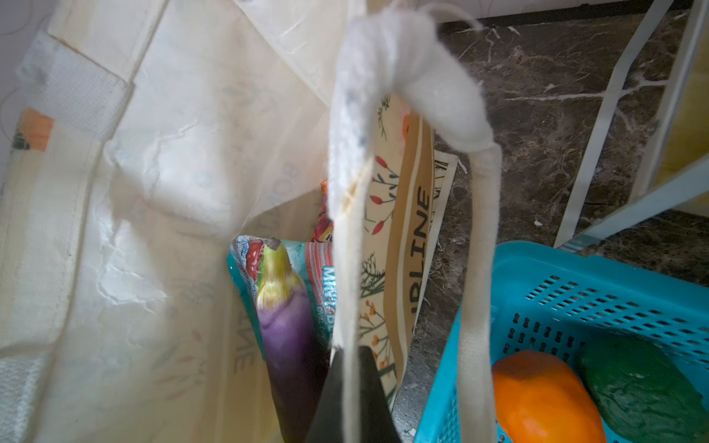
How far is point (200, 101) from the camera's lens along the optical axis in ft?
0.57

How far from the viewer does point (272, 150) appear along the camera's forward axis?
238mm

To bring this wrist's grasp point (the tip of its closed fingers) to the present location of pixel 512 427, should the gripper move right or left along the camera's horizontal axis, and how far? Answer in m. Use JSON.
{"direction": "right", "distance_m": 0.123}

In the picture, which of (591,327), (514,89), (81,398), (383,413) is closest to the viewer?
(383,413)

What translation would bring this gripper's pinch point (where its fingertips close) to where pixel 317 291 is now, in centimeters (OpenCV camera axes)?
(-2.7, 0.1, 9.3)

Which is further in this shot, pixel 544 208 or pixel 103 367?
pixel 544 208

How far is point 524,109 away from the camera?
0.30m

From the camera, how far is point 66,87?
0.12 metres

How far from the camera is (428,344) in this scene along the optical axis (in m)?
0.28

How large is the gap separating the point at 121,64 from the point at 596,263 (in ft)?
1.00

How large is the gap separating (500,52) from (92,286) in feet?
1.56

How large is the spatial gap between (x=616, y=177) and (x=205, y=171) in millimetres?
389

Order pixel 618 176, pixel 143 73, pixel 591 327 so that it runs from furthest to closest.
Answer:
pixel 618 176 → pixel 591 327 → pixel 143 73

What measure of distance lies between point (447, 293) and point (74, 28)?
1.137ft

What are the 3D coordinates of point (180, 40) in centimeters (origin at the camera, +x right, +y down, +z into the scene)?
(-10.5, -10.1, 14.8)

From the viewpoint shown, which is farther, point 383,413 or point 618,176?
point 618,176

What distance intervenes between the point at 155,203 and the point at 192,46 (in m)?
0.10

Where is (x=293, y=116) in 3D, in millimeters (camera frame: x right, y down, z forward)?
(-59, -92, 237)

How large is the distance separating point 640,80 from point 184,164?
0.45 metres

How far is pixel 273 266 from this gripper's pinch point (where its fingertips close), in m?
0.12

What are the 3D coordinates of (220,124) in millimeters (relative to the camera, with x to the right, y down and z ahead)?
(-104, -69, 192)

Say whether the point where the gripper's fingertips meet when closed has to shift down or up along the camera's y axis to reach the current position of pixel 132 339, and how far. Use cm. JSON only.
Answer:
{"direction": "down", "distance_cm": 3.3}

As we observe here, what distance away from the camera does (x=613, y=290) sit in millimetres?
159

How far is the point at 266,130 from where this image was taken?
224 mm

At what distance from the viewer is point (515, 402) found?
0.621ft

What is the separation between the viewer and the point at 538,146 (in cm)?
28.5

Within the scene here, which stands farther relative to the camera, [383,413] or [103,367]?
[103,367]
